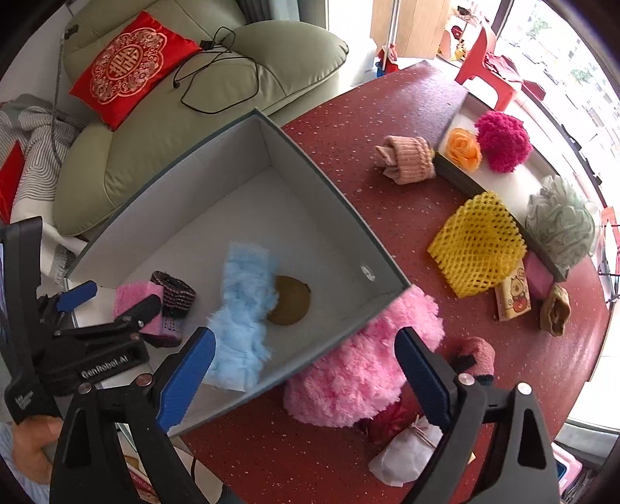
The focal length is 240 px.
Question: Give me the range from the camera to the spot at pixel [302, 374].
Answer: Looking through the camera, the spot at pixel [302, 374] is about 18.2 cm away.

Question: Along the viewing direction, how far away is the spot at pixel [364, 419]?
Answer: From the viewpoint of this photo, the spot at pixel [364, 419] is 19.6 cm away.

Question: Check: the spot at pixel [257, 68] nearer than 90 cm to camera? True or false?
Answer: true

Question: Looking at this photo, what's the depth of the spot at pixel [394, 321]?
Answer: In camera coordinates, the spot at pixel [394, 321] has a depth of 17.4 cm.

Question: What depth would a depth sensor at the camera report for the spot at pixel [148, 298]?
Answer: Looking through the camera, the spot at pixel [148, 298] is about 16.6 cm away.

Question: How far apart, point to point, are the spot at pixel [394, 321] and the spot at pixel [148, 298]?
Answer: The spot at pixel [394, 321] and the spot at pixel [148, 298] are 20.0 cm apart.

